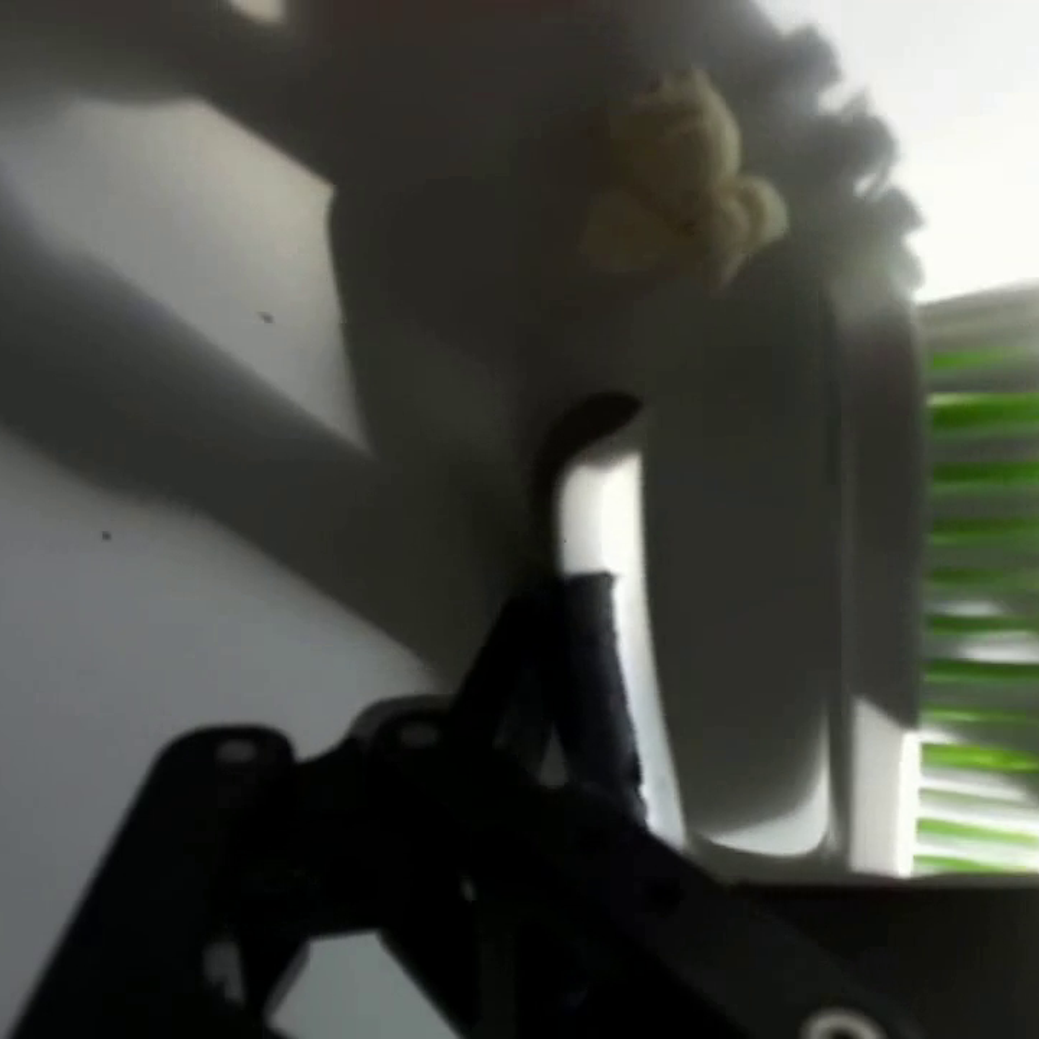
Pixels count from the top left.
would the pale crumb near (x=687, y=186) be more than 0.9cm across Yes
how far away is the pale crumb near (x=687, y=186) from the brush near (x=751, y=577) About 5.7cm
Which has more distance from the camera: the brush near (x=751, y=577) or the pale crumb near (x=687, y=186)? The brush
